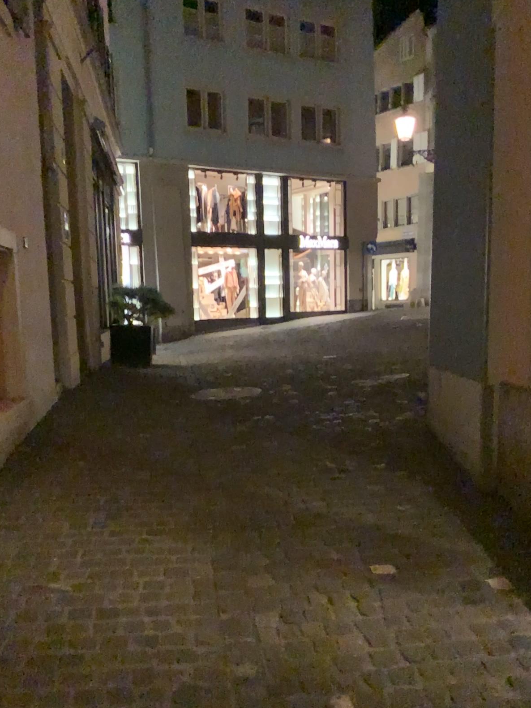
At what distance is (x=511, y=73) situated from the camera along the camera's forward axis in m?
3.69

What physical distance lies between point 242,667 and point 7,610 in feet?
3.16

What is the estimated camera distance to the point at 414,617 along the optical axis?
8.69ft

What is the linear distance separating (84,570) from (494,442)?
2.22 meters

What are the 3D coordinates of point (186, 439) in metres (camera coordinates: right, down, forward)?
(-0.56, 0.60, 4.96)

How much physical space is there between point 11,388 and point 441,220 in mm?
2957

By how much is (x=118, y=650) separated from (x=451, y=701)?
44.4 inches

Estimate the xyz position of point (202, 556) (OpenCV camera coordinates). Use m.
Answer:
(-0.28, 0.92, 3.20)

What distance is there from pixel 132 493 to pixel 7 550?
862 mm

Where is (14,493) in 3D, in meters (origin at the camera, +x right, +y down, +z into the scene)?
(-1.37, 0.76, 3.90)

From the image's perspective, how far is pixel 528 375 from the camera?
349 centimetres

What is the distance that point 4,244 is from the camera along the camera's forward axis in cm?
445

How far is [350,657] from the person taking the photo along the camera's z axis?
2418 millimetres

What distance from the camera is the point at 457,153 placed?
440 centimetres

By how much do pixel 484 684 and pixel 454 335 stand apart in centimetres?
263

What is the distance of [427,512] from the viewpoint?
3629 millimetres

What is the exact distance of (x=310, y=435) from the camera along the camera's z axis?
498 cm

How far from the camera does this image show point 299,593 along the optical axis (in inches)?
113
